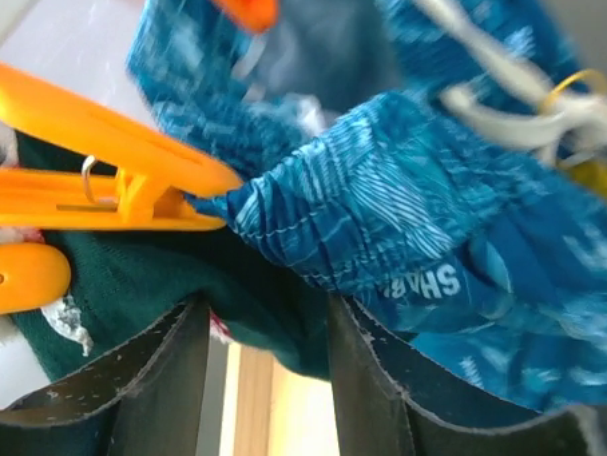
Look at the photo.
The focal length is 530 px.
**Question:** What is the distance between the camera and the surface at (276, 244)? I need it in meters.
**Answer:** That's 0.13 meters.

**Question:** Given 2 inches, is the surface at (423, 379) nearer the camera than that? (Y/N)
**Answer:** N

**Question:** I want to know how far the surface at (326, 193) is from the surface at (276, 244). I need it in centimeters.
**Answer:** roughly 2 centimeters

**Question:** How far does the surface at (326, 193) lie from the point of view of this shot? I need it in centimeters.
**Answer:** Around 13 centimeters.

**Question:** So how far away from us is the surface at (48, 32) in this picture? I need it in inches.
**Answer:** It's roughly 23 inches from the lens.

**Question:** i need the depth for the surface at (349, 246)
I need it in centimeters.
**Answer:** 13 centimeters, roughly.

